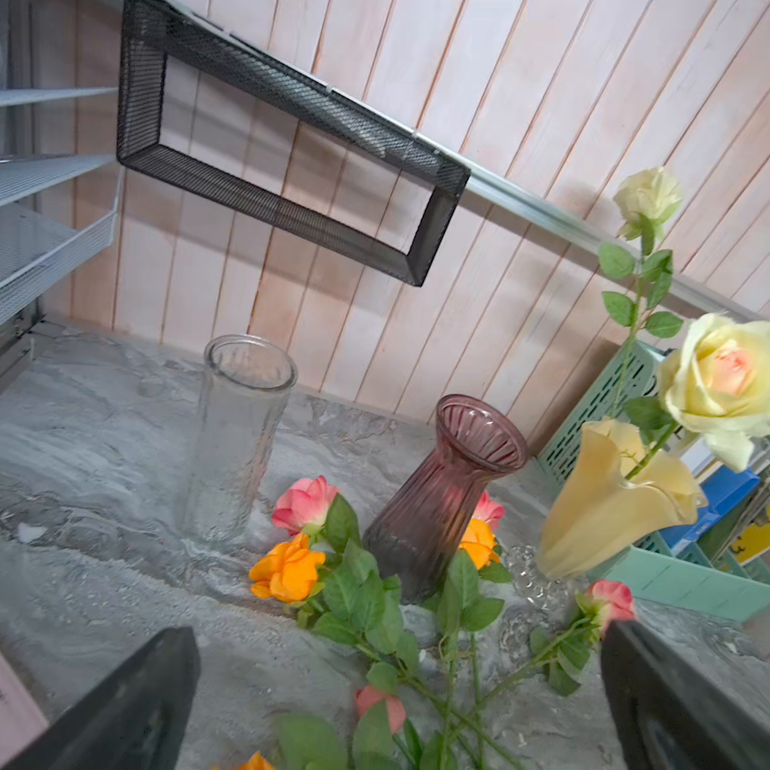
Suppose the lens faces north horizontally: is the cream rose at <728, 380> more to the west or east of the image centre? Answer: East
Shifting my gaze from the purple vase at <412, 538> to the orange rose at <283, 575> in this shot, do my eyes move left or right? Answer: Left
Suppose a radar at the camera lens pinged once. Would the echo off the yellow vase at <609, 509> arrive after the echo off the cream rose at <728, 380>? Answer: Yes
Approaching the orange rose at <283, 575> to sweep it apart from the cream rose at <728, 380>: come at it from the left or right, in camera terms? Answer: Right
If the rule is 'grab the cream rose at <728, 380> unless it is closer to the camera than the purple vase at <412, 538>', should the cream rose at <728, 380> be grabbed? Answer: No
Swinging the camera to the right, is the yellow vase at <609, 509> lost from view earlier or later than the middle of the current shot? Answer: Later
